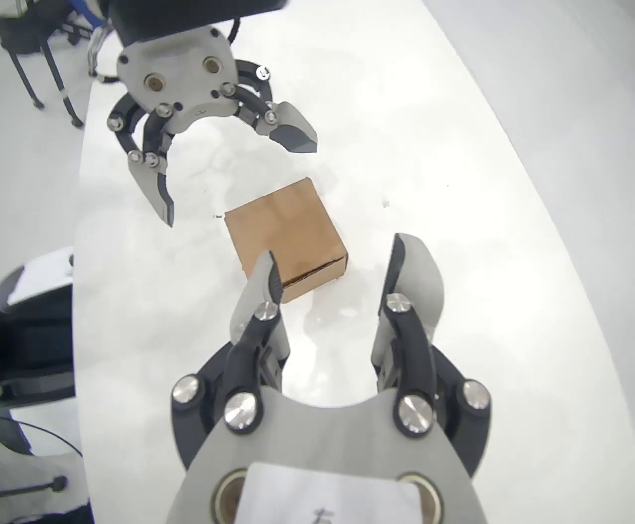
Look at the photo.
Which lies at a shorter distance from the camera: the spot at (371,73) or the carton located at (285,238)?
the carton located at (285,238)
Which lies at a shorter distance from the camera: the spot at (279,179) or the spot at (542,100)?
the spot at (279,179)
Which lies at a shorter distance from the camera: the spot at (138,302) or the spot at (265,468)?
the spot at (265,468)
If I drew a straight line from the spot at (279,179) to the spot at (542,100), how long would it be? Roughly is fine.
150 cm
